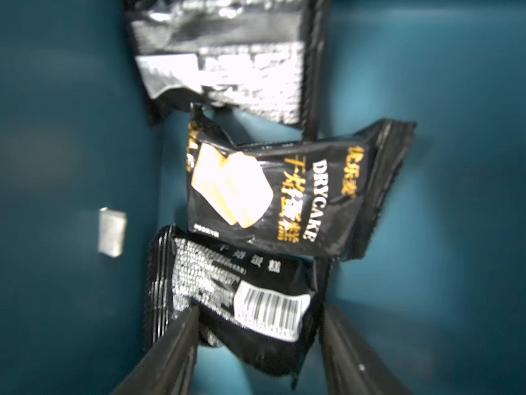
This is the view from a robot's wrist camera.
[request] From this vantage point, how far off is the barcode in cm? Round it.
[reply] 8 cm
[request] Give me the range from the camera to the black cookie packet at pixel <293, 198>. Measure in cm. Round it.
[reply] 8 cm
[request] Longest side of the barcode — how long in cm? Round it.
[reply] 3 cm
